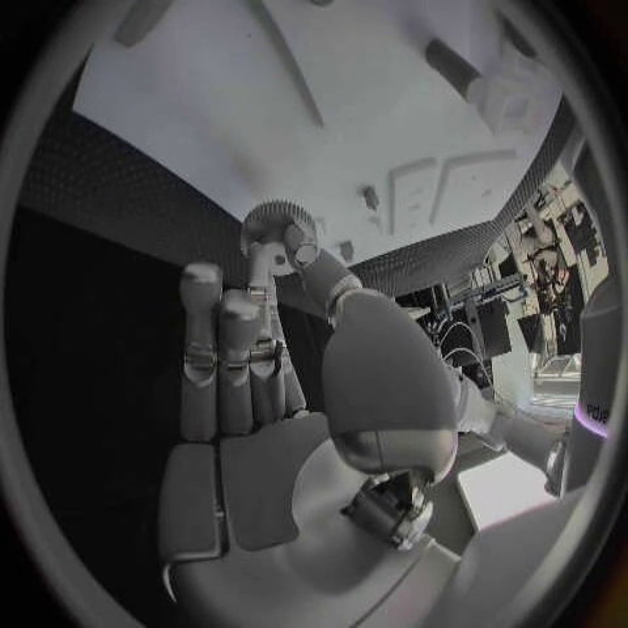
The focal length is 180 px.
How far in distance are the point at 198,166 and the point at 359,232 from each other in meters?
0.204

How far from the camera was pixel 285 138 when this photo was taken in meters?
0.106

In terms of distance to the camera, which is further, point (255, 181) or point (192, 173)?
point (255, 181)

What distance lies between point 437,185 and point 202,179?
240mm

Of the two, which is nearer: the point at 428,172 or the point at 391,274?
the point at 428,172

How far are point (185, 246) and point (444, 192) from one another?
1.070 feet

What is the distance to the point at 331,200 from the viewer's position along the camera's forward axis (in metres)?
0.175

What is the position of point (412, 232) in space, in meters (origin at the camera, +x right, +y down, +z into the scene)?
(0.167, -0.105, 0.246)

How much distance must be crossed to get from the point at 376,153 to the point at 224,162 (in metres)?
0.128

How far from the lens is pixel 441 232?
0.246 meters

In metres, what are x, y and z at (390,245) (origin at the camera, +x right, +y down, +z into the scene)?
(0.140, -0.093, 0.276)

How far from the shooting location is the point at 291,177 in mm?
141

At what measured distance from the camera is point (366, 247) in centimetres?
27.7

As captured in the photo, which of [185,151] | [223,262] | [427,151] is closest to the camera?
[185,151]

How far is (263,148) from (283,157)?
0.018 meters

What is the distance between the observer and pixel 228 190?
5.39 inches

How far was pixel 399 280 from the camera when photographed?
47.1 centimetres

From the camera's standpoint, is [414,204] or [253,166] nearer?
[253,166]

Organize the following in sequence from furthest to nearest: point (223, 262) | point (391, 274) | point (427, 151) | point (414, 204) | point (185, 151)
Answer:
point (391, 274)
point (223, 262)
point (414, 204)
point (427, 151)
point (185, 151)

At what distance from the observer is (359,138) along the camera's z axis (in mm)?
111

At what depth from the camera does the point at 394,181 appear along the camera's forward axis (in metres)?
0.146

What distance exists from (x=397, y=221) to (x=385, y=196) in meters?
0.048

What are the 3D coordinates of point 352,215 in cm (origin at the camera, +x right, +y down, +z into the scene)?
(5.3, -9.5, 19.9)
